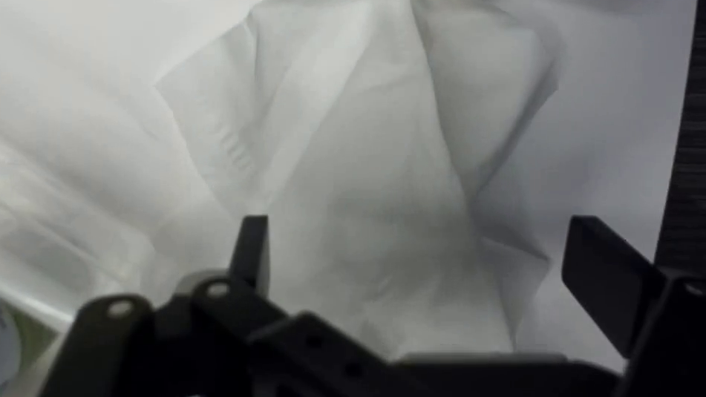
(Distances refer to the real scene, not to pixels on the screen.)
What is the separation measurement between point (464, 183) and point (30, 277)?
0.177m

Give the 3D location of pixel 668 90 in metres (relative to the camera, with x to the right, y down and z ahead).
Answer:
(0.135, -0.047, 0.243)

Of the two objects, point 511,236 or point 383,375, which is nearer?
point 383,375

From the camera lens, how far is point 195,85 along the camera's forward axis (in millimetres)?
209

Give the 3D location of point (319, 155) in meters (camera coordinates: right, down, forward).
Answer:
(-0.013, -0.017, 0.208)

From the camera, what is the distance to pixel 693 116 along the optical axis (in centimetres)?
105.6

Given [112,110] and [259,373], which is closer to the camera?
[259,373]

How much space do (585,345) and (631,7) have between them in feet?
0.498

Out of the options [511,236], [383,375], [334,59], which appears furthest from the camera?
[511,236]

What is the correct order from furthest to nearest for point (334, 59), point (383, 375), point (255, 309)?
point (334, 59)
point (255, 309)
point (383, 375)

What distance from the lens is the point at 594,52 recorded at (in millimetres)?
233

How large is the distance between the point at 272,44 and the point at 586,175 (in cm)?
14.7

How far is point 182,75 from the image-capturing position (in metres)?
0.208

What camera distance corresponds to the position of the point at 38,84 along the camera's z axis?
0.658 ft

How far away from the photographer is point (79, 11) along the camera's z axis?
0.197 meters

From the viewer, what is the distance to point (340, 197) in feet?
0.694

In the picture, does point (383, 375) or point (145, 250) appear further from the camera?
point (145, 250)

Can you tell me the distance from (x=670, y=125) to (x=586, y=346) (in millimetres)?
107

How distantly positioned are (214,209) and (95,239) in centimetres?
5.0

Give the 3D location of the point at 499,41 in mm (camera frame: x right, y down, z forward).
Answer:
(56, -61, 212)

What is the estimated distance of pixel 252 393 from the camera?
0.098 meters

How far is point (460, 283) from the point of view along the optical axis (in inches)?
8.87

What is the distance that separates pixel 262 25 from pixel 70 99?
0.080 meters
